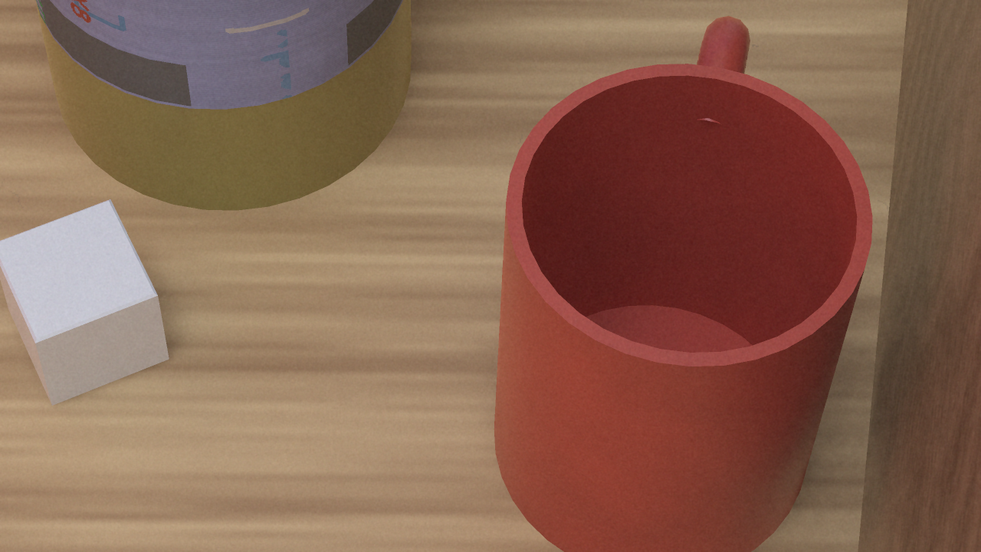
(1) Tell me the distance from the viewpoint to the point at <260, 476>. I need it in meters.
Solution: 0.519 m
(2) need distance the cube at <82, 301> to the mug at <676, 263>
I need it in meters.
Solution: 0.131 m
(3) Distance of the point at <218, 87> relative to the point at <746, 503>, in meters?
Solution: 0.147 m
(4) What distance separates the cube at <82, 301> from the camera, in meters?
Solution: 0.509 m
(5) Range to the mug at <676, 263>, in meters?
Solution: 0.525 m
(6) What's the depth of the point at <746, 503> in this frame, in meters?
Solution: 0.486 m
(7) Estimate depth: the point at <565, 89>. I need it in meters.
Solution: 0.579 m
